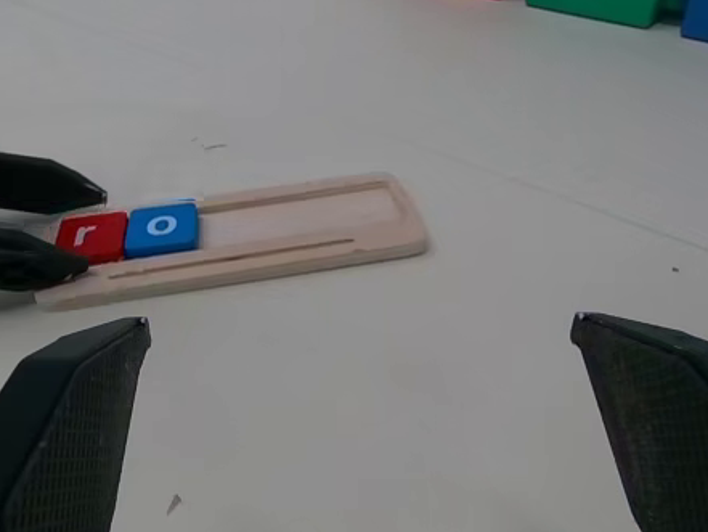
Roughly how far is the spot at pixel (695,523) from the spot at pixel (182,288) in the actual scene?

220 mm

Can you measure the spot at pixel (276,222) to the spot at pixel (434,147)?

107 mm

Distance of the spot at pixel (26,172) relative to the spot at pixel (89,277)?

68 mm

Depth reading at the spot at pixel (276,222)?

299 mm

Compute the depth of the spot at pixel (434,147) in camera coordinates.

354 mm

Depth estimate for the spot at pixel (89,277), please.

263 mm

